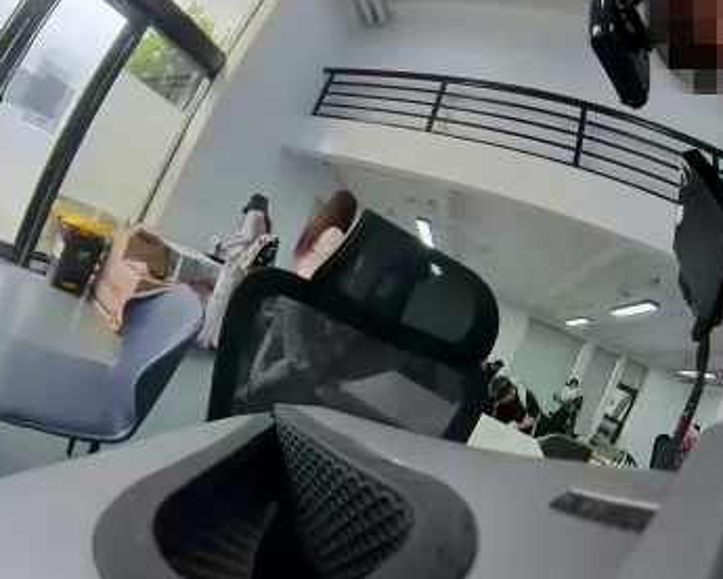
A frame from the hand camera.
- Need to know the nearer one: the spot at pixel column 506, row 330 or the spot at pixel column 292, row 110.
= spot at pixel column 292, row 110
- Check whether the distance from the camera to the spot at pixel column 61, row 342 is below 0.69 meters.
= nope
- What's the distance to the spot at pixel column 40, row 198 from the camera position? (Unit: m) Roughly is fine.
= 1.7
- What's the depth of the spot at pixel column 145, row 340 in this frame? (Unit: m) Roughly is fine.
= 0.8
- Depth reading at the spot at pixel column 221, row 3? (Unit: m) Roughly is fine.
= 2.3
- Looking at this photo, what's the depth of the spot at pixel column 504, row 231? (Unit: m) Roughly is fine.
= 4.2
